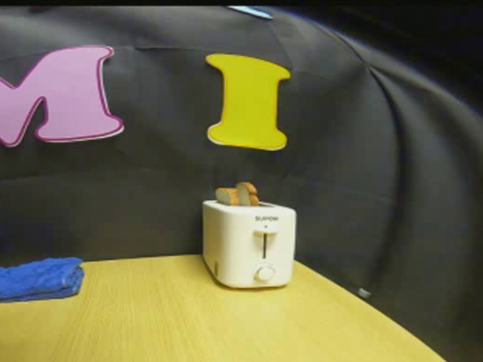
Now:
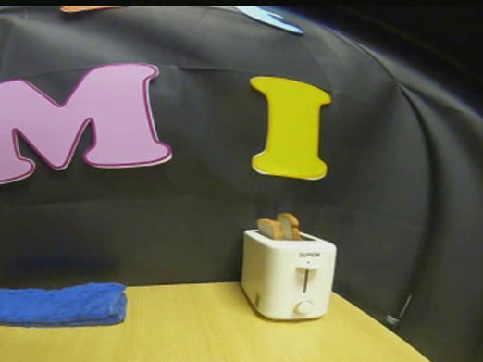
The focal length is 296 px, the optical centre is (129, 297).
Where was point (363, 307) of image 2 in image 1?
[331, 278]
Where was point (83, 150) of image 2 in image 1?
[35, 127]
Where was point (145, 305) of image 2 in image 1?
[101, 277]
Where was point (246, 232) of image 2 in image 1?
[204, 203]
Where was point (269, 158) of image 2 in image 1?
[225, 129]
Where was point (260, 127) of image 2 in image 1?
[215, 100]
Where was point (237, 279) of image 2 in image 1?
[198, 251]
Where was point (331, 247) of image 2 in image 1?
[290, 212]
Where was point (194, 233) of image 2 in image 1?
[150, 206]
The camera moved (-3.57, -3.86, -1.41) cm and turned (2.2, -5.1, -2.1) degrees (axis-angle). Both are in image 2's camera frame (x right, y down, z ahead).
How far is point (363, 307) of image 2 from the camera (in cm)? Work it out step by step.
Same point in image 1: (331, 278)
Lens distortion: too large to triangulate
Depth ~ 70.2 cm
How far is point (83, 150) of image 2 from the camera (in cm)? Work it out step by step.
Same point in image 1: (35, 127)
Lens distortion: too large to triangulate
Depth ~ 52.7 cm
